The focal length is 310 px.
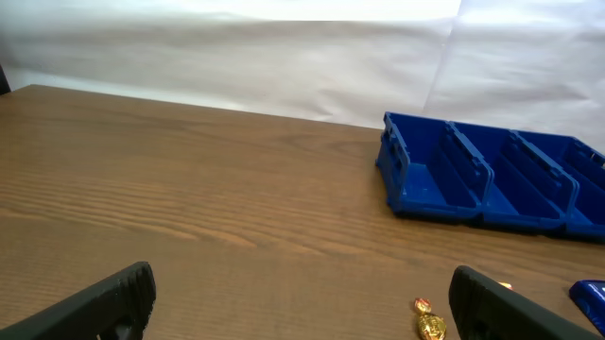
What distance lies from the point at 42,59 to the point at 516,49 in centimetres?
88.1

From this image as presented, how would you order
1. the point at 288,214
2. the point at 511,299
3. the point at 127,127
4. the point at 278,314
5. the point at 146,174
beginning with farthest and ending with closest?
1. the point at 127,127
2. the point at 146,174
3. the point at 288,214
4. the point at 278,314
5. the point at 511,299

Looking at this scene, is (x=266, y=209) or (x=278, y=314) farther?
(x=266, y=209)

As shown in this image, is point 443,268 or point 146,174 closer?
point 443,268

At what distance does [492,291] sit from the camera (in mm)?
75

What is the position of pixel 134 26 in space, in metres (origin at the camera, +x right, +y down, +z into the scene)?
(-0.294, -0.263, 0.555)

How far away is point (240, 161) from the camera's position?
464mm

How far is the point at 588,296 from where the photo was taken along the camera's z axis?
291mm

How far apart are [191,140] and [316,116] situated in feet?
0.80

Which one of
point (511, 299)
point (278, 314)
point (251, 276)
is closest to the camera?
point (511, 299)

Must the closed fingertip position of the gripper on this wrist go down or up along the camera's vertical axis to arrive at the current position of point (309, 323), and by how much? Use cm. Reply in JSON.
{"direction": "down", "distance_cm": 9.3}

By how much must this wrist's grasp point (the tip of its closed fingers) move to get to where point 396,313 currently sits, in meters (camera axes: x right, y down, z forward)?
(0.091, 0.093, 0.179)

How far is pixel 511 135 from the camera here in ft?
1.48

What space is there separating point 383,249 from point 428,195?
0.14m

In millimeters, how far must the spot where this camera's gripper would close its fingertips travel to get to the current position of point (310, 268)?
220

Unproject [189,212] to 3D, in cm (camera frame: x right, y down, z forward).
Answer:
(-12.4, 4.8, 35.8)

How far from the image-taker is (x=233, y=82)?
59.0 cm

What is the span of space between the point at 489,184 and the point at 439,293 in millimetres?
143

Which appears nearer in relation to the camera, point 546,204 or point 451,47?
point 546,204

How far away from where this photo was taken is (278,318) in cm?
25.9

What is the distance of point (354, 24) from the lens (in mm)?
515

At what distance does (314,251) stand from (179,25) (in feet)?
1.54

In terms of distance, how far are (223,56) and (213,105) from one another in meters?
0.10

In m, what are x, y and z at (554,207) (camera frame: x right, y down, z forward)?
(0.311, 0.044, 0.365)

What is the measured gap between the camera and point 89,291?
7.6cm

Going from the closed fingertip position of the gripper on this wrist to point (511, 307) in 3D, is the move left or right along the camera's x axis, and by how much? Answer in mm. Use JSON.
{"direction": "right", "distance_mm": 48}

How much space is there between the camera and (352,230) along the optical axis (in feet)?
1.18
